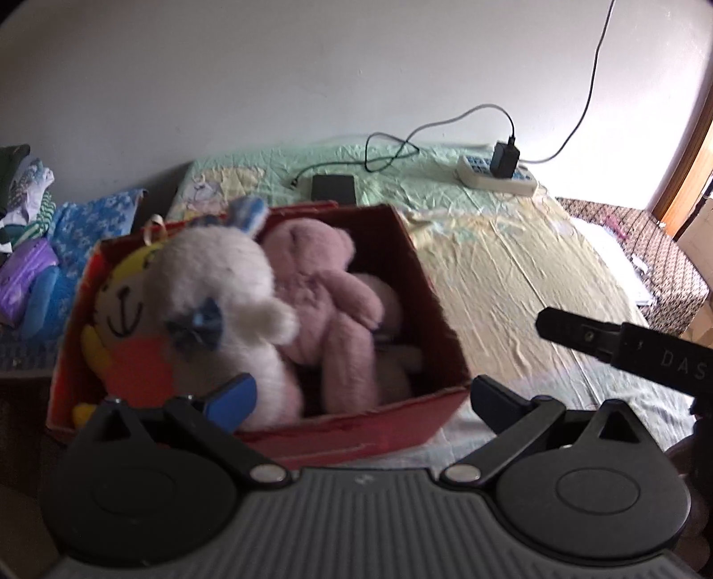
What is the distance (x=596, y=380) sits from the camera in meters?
0.339

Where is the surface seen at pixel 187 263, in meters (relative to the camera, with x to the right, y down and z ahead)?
(-0.090, -0.016, 0.148)

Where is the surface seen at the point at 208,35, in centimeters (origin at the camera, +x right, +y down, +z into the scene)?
(-28.5, -46.6, 40.3)

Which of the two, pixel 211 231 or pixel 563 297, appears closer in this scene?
pixel 211 231

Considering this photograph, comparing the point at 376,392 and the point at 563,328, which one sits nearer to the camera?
the point at 563,328

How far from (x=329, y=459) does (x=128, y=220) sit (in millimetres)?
524

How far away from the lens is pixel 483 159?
616 mm

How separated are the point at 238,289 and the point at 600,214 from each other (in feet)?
3.677

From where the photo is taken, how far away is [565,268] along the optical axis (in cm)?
47.0

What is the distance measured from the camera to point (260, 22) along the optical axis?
41.2 cm

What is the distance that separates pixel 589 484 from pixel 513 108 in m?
0.825

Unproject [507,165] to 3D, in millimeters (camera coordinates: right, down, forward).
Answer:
(259, -242, 543)

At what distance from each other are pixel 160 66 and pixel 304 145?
35.6 cm

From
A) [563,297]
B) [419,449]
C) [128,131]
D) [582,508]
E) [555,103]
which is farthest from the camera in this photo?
[555,103]

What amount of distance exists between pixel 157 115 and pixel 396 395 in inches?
26.31

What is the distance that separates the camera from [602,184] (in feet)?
2.856

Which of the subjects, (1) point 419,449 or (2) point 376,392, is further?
(1) point 419,449

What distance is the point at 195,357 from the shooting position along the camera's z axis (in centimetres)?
15.3

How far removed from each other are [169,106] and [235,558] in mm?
713

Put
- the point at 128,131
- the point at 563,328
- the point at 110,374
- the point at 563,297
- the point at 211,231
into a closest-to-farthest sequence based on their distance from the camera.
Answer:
the point at 563,328 → the point at 211,231 → the point at 110,374 → the point at 563,297 → the point at 128,131

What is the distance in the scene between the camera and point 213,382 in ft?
0.485

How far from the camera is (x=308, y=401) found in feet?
0.672

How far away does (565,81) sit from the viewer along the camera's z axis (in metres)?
0.584
